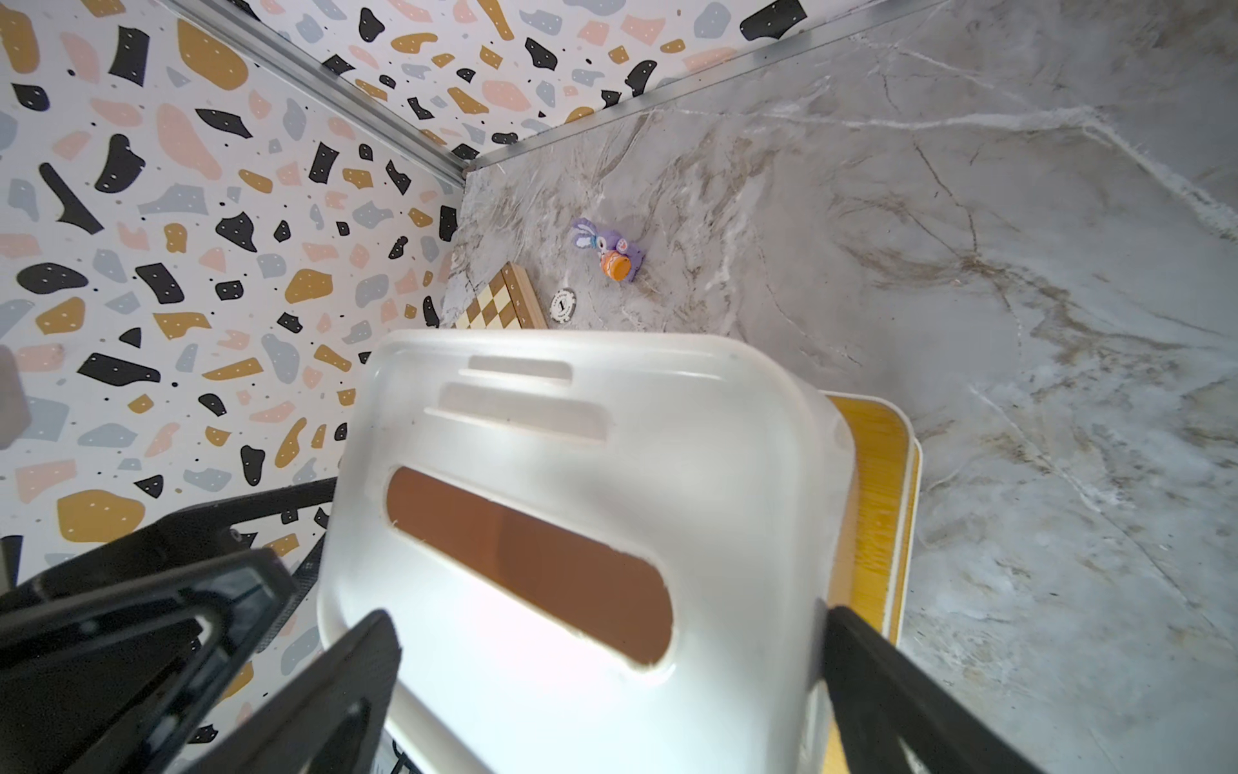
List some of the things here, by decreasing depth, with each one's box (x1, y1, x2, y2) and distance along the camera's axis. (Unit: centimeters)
1. wooden chessboard: [454, 262, 547, 330], 53.9 cm
2. small white clock: [549, 288, 576, 324], 52.2 cm
3. purple rabbit figurine: [571, 218, 645, 283], 44.0 cm
4. yellow tray: [822, 391, 921, 774], 14.7 cm

